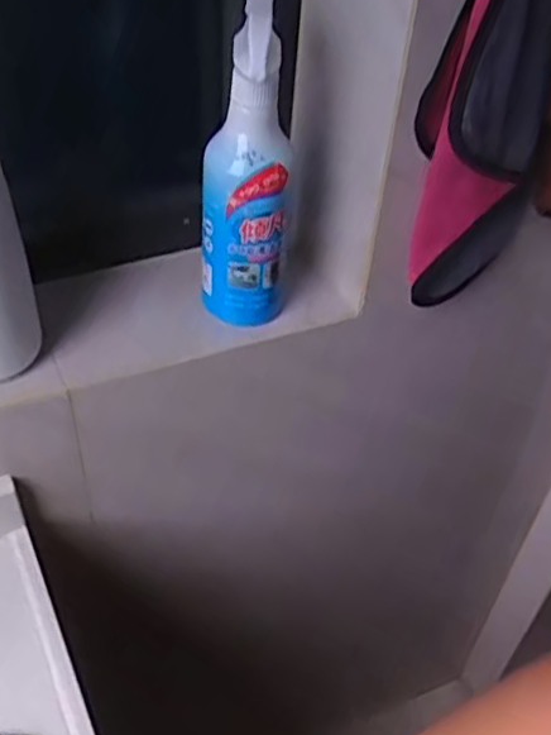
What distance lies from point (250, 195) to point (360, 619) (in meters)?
0.672

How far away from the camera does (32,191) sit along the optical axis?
2.134 feet

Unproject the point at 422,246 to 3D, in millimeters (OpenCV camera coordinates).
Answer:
(109, -89, 589)

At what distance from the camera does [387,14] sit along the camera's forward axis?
0.516 metres

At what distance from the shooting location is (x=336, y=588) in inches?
38.21

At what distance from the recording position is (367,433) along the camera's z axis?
768mm

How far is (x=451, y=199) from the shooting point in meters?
0.559

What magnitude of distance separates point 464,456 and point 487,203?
39.5 centimetres

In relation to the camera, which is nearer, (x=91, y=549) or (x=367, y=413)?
(x=91, y=549)

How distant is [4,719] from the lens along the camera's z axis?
0.490 metres

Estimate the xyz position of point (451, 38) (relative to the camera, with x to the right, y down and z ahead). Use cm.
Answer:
(10.9, -20.4, 50.6)

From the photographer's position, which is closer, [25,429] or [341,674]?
[25,429]

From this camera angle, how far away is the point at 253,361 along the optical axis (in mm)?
600

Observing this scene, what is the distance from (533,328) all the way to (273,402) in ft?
1.048

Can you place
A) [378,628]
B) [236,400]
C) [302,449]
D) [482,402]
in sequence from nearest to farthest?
[236,400]
[302,449]
[482,402]
[378,628]

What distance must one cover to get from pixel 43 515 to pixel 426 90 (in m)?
0.427

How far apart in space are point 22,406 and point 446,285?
13.60 inches

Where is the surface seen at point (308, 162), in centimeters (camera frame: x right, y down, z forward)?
(2.7, -17.0, 66.1)

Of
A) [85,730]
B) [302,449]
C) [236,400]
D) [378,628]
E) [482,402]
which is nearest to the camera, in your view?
[85,730]

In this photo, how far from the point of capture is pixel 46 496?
60.9 centimetres

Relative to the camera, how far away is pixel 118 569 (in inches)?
27.71

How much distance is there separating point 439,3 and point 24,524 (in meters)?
0.466
